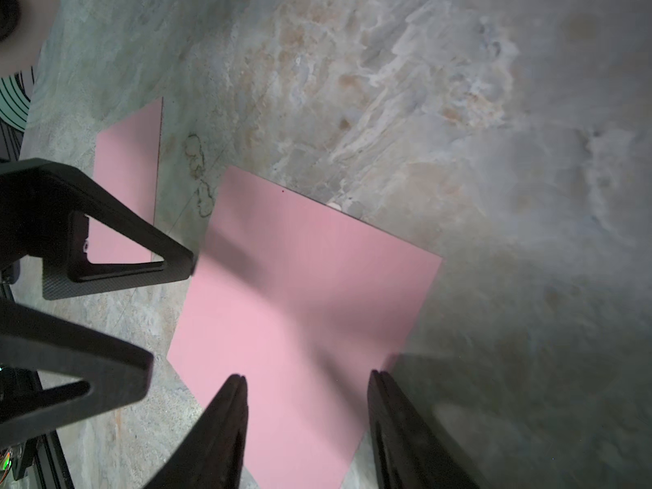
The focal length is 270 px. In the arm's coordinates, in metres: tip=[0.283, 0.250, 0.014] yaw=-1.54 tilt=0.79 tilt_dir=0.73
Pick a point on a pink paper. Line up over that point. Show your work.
Pink paper: pixel (308, 289)
Going straight down, the gripper lands at: (325, 384)
Offset right in the image ~ -0.008 m
Offset up in the image ~ 0.034 m
Image right, in the arm's axes = (cos(yaw), sin(yaw)) = (cos(-1.54), sin(-1.54)) = (0.031, -1.000)
Image up, in the arm's axes = (-sin(yaw), cos(yaw)) = (1.000, 0.031)
Move = offset right * image right + offset up * image up = -0.008 * (0.031, -1.000) + 0.034 * (1.000, 0.031) = (0.034, 0.009) m
Goal = tip + move = (0.283, 0.250) + (0.034, 0.009) = (0.317, 0.259) m
Distance to move = sqrt(0.034**2 + 0.009**2) = 0.035 m
Lined up before the move (within 0.02 m)? 0.035 >= 0.02, so no
